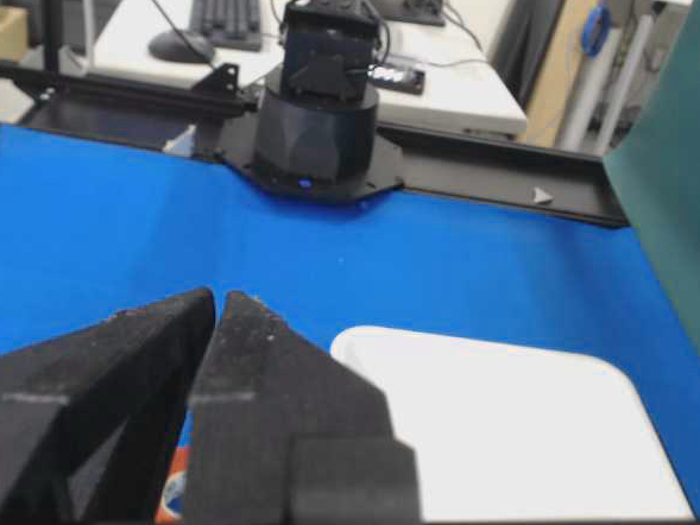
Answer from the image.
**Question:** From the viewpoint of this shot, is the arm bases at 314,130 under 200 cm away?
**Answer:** yes

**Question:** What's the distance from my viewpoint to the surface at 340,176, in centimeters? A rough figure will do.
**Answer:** 79 cm

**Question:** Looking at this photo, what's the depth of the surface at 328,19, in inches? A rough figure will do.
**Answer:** 28 in

